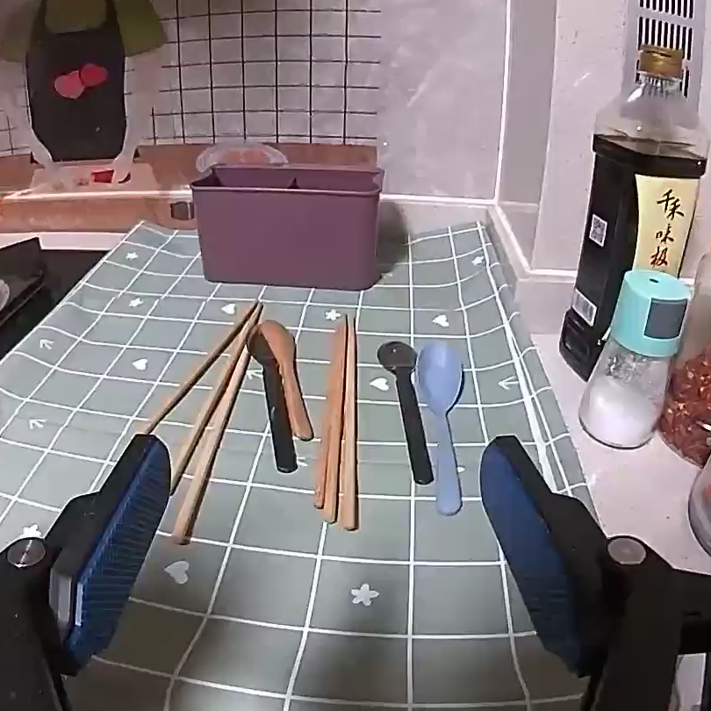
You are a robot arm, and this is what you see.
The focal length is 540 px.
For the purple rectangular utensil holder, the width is 0.181m.
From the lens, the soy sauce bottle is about 0.311m away.
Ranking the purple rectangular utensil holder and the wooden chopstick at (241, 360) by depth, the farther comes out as the purple rectangular utensil holder.
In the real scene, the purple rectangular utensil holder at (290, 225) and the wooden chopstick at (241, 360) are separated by 0.155m, point to point.
